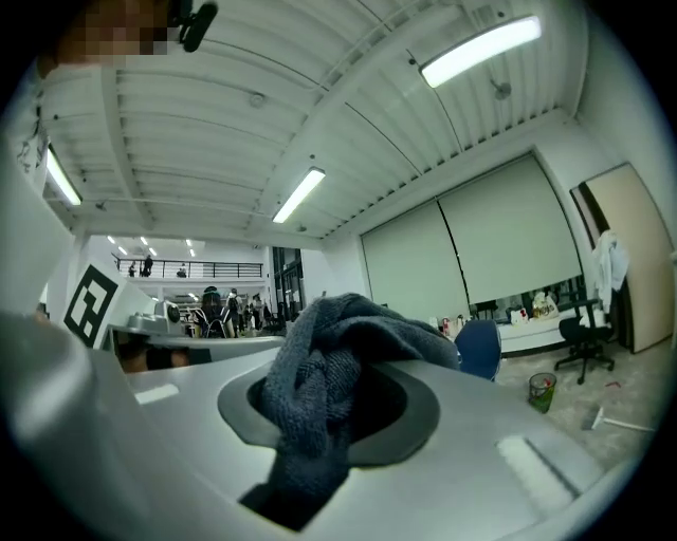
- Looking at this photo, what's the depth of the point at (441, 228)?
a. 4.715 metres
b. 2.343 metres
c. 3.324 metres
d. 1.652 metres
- b.
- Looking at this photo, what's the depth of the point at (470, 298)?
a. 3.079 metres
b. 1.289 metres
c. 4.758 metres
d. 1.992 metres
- d.
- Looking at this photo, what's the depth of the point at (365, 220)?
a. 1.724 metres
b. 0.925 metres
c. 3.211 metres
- c.
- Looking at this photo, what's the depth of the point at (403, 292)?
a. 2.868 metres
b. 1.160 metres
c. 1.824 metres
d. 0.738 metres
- a.
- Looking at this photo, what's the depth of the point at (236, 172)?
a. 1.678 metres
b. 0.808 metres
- a.
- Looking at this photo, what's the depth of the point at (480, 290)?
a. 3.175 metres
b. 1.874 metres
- b.
